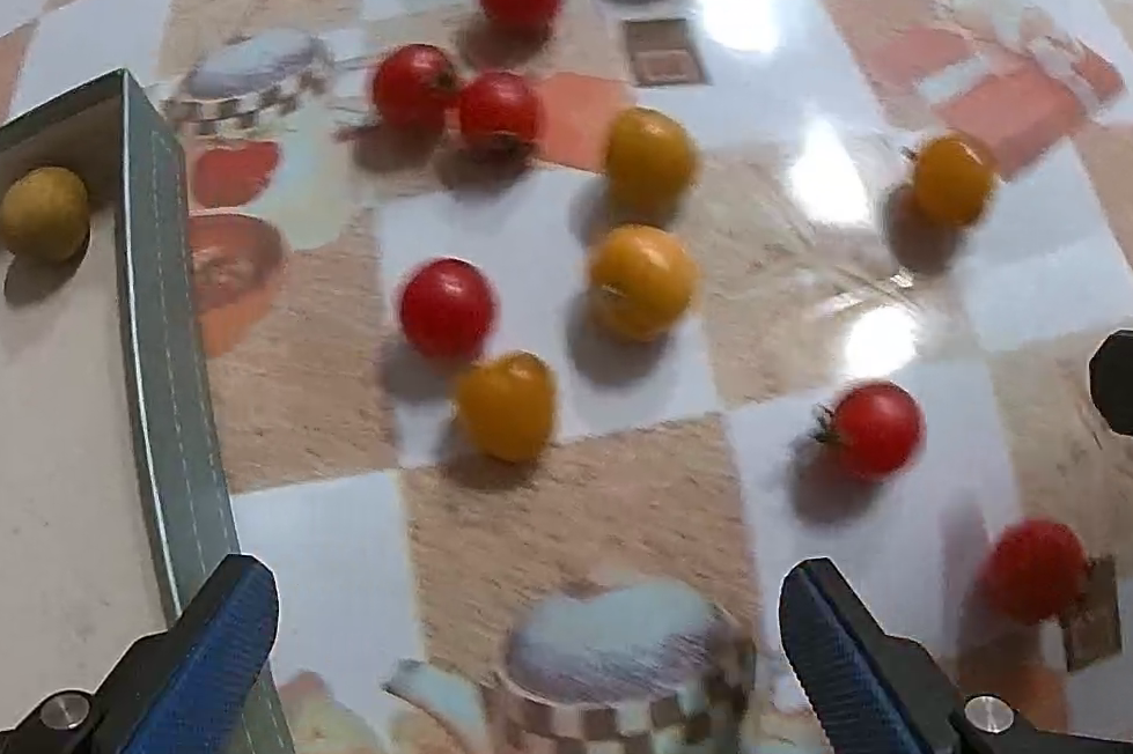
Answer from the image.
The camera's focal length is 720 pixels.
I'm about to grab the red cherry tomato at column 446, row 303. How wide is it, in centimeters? 1.9 centimeters
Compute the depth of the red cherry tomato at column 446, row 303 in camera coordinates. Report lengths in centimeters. 13.5 centimeters
